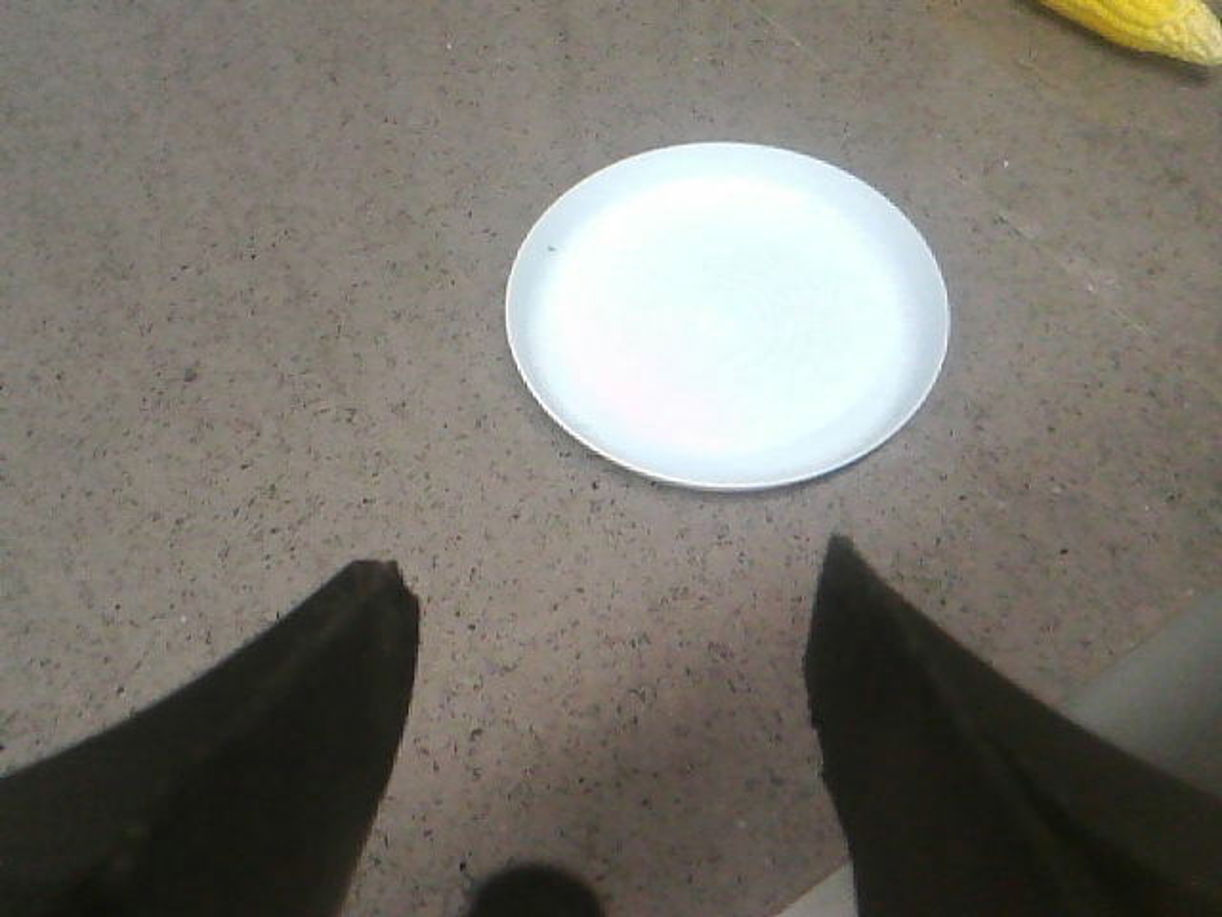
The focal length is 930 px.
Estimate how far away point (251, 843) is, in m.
0.08
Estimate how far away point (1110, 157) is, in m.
0.45
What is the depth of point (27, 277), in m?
0.44
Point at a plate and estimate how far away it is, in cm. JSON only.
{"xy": [728, 316], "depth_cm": 40.4}
